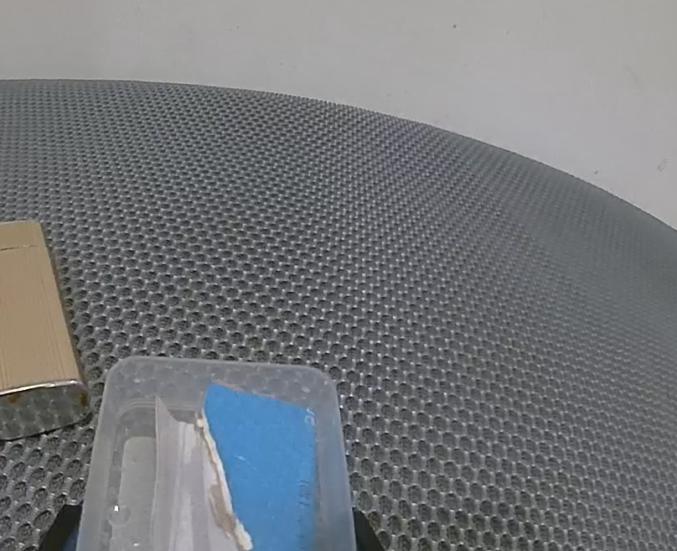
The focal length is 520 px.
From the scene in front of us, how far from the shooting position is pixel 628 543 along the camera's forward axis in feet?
0.533

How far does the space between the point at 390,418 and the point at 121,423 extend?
3.91 inches

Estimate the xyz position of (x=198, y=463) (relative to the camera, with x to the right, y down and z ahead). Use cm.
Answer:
(-3.1, 4.2, 10.7)

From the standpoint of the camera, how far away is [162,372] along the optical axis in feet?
0.409

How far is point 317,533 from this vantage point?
100 mm

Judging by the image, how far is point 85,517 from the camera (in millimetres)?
89

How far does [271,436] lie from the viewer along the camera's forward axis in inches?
4.60

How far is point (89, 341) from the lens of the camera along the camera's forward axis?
17.1 cm

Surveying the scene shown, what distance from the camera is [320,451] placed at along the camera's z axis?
0.117m

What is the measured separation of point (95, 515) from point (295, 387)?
6.1cm

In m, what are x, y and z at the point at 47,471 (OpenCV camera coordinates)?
(-0.085, 0.057, 0.126)

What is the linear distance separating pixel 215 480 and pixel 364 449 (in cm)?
7.3

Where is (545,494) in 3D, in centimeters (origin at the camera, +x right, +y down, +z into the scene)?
(8.2, 7.6, 17.0)

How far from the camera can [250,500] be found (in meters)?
0.102

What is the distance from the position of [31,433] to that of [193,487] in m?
0.071

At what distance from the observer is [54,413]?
135mm
